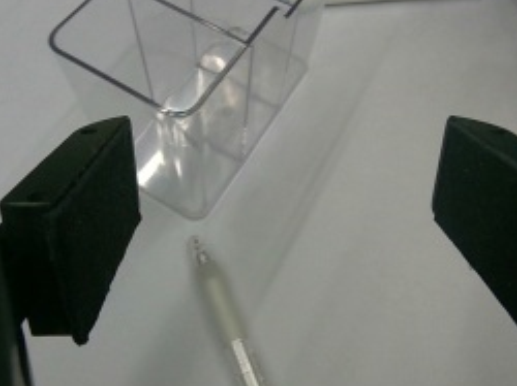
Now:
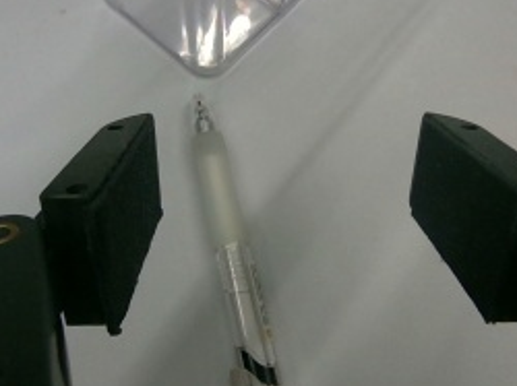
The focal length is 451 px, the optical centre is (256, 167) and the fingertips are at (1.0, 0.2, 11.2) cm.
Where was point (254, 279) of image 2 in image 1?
[255, 362]
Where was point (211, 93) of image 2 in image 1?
[203, 232]
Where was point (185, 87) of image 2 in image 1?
[183, 230]
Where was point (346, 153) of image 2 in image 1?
[305, 257]
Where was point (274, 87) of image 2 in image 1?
[245, 219]
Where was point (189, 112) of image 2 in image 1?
[189, 249]
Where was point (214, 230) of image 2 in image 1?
[222, 332]
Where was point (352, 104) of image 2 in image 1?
[302, 220]
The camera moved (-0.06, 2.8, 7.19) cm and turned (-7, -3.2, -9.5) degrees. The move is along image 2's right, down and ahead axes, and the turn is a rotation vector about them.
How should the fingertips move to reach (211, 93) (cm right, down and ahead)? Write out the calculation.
Same point in image 1: (203, 232)
Lens distortion: small
Corrected for the turn = (203, 232) rotated by (7, 3.2, 9.5) degrees = (223, 169)
Disparity in y = 169 - 93 = 76 px
Pixels from centre = 169 - 167 = 2 px
Depth = (focal length * move down - pixels from centre * move ahead) / disparity = (451 * 2.8 - 2 * 7.19) / 76 = (1262.8 - 14.38) / 76 = 1248.42 / 76 = 16.4 cm
Right of the camera = (x - centre x) * depth / focal length = (211 - 256) * 16.4 / 451 = -1.6 cm
Down from the camera = (y - centre y) * depth / focal length = (93 - 167) * 16.4 / 451 = -2.7 cm
Offset = (right, down, depth) - fingertips = (-1.6, -2.7, 16.4) - (1.0, 0.2, 11.2) = (-2.6, -2.9, 5.2) cm
Would closing now pinch that exact spot? no
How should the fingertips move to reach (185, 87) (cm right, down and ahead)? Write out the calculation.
Same point in image 1: (183, 230)
Lens distortion: small
Corrected for the turn = (183, 230) rotated by (7, 3.2, 9.5) degrees = (204, 164)
Disparity in y = 164 - 87 = 77 px
Pixels from centre = 164 - 167 = -3 px
Depth = (focal length * move down - pixels from centre * move ahead) / disparity = (451 * 2.8 - (-3) * 7.19) / 77 = (1262.8 - (-21.57)) / 77 = 1284.37 / 77 = 16.7 cm
Right of the camera = (x - centre x) * depth / focal length = (185 - 256) * 16.7 / 451 = -2.6 cm
Down from the camera = (y - centre y) * depth / focal length = (87 - 167) * 16.7 / 451 = -3.0 cm
Offset = (right, down, depth) - fingertips = (-2.6, -3.0, 16.7) - (1.0, 0.2, 11.2) = (-3.6, -3.2, 5.5) cm
Would closing now pinch that exact spot? no
